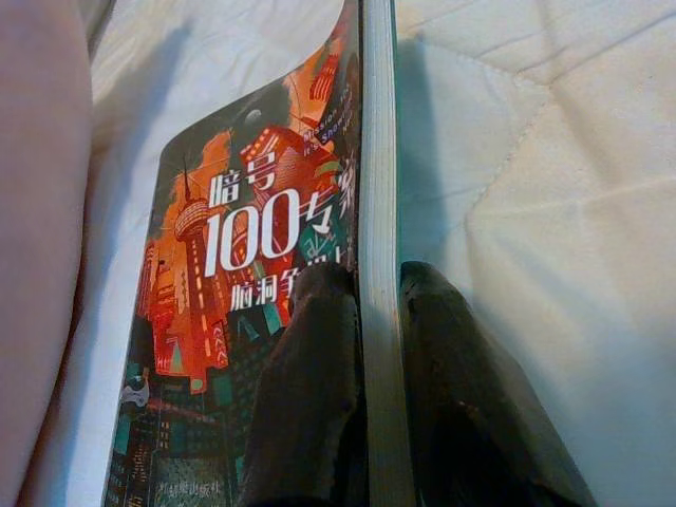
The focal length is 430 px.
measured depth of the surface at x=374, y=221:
9.3 cm
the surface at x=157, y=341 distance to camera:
16.1 cm
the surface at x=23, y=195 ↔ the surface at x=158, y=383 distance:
11.4 cm
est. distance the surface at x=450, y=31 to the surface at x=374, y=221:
9.4 cm
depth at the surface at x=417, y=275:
8.8 cm
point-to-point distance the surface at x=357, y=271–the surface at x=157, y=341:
10.7 cm
